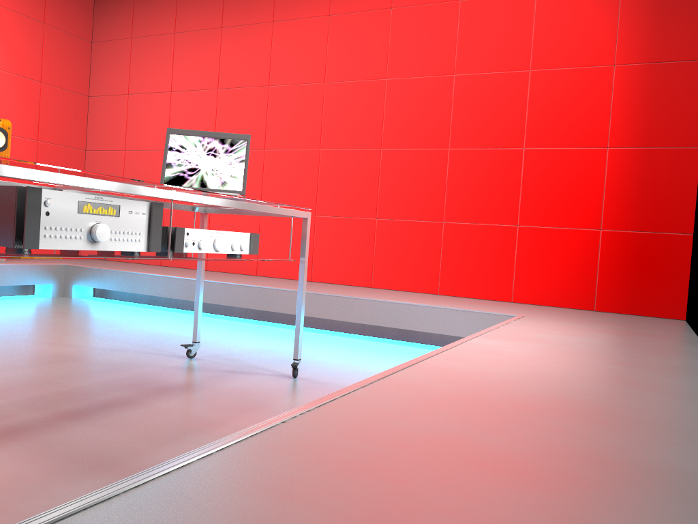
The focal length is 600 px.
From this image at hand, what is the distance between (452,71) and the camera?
162 inches

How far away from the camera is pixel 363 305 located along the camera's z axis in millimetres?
3517

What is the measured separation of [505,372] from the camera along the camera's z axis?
1597mm

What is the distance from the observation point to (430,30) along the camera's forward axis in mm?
4181

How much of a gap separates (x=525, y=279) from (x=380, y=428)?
121 inches

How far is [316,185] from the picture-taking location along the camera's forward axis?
15.0 feet

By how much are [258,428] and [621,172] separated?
3319mm

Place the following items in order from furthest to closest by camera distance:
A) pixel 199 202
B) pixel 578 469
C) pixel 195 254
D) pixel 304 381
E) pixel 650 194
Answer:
pixel 650 194 > pixel 304 381 > pixel 195 254 > pixel 199 202 > pixel 578 469

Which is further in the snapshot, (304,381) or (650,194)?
(650,194)

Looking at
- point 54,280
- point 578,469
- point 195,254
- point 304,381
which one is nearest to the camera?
point 578,469

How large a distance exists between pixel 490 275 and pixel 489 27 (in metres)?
1.64

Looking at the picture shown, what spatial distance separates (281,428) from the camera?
0.99 meters

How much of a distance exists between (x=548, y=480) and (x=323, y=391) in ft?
4.88

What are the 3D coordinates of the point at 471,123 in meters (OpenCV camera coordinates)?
(0.82, -0.93, 4.05)

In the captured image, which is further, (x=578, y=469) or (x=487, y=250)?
(x=487, y=250)

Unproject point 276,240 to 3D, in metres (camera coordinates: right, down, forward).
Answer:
(-0.57, -0.17, 4.72)

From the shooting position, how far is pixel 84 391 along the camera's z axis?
2034mm

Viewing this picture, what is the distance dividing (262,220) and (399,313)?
1.78m

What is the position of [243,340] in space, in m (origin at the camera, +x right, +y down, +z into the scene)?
(-0.56, 0.42, 3.24)

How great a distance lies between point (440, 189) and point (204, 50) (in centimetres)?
240

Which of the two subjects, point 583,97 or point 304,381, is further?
point 583,97

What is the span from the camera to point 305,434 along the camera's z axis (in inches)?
38.2

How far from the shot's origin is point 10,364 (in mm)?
2343
